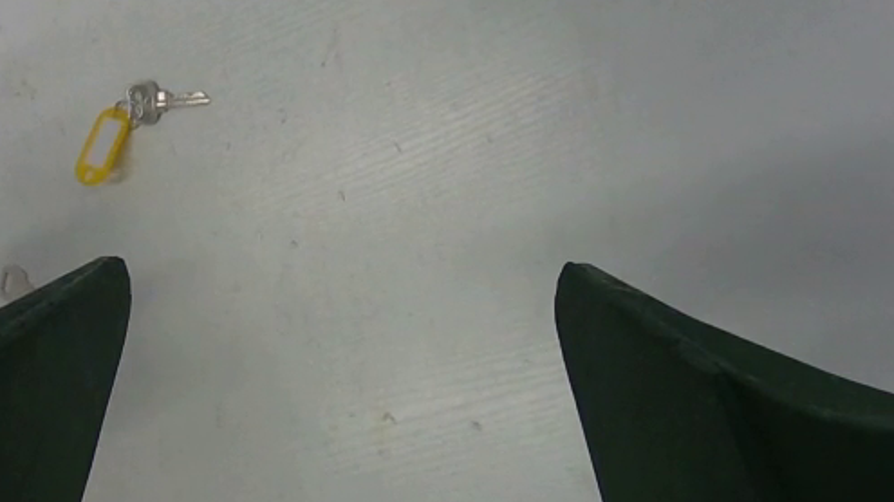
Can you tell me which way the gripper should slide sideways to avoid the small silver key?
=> right
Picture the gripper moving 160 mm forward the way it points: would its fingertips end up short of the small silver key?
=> yes
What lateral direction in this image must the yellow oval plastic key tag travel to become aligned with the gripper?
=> right
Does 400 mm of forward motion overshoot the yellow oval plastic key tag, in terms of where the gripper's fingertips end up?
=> yes
